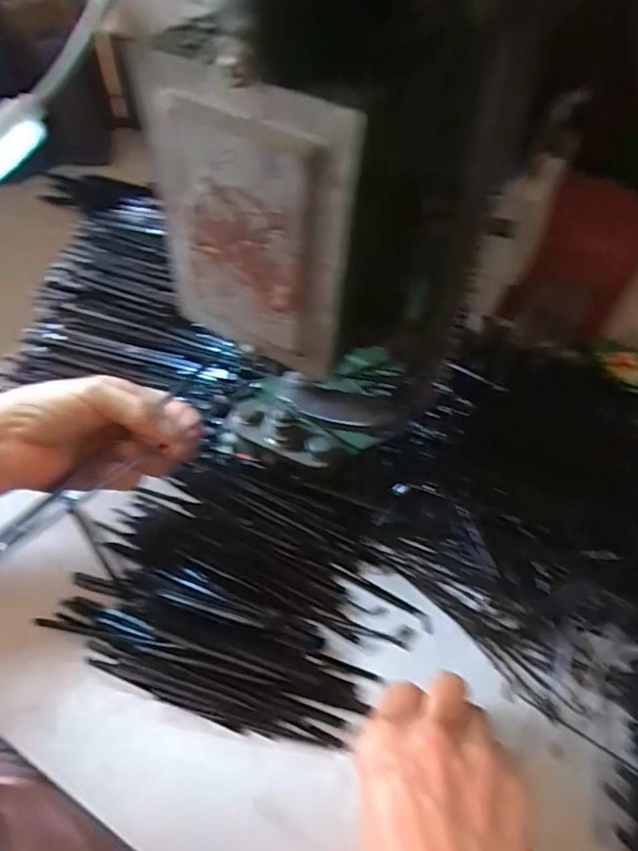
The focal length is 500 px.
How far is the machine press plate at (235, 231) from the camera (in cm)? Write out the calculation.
Opposite edges: (136, 44), (323, 376)
Real size ≈ 15.6 cm
Size in the image = √((323 − 136)² + (376 − 44)²) = 381 px
Depth = focal length × real size ÷ size in the image = 500 × 15.6 ÷ 381 = 20.5 cm
